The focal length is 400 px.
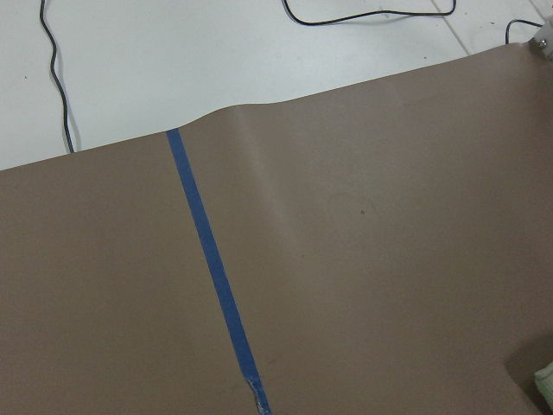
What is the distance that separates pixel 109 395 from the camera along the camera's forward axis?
253 millimetres

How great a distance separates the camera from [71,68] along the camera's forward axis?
18.59 inches

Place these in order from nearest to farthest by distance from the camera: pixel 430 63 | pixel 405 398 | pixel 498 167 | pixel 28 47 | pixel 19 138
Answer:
pixel 405 398, pixel 498 167, pixel 19 138, pixel 28 47, pixel 430 63

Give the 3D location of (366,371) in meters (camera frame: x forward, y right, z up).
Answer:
(0.272, 0.061, -0.109)

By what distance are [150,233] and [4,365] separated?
122 millimetres

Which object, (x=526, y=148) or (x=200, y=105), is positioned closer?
(x=526, y=148)

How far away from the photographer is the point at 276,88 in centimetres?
49.0

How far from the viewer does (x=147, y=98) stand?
0.466m

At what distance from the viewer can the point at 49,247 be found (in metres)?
0.285

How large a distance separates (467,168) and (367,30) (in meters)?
0.289

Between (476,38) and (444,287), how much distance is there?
41.8cm

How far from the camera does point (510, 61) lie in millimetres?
395

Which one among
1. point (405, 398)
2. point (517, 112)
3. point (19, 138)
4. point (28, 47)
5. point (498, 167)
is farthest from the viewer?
point (28, 47)

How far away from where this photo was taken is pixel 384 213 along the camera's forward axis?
319 mm

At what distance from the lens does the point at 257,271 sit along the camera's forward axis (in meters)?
0.291

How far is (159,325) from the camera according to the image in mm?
272

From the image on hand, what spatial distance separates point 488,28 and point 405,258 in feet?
1.442

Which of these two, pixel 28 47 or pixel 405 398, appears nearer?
pixel 405 398

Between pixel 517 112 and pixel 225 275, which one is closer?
pixel 225 275

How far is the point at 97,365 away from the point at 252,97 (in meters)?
0.335

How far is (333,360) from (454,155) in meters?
0.203

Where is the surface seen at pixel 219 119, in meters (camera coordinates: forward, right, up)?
(0.334, -0.047, 0.075)

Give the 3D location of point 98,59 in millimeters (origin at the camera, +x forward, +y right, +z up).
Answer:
(482, -214, 181)
